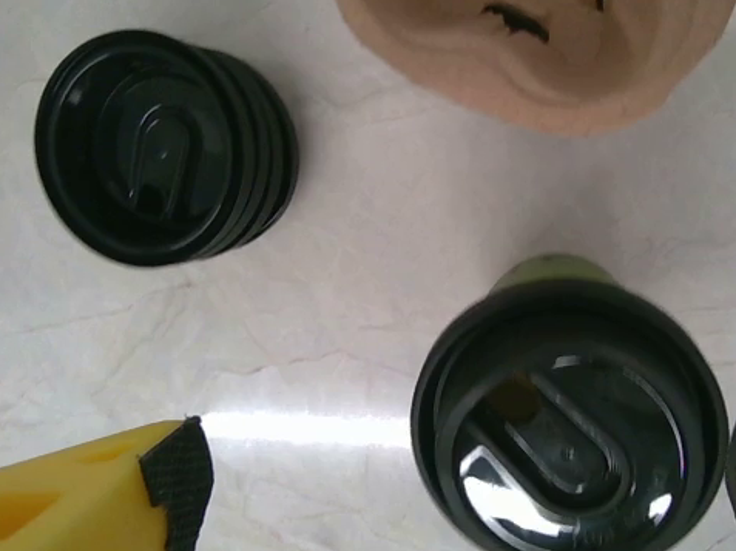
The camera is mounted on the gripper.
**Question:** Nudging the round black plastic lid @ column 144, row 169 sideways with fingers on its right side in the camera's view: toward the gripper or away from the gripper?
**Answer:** Away from the gripper.

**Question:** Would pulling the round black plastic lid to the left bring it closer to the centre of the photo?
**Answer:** No.

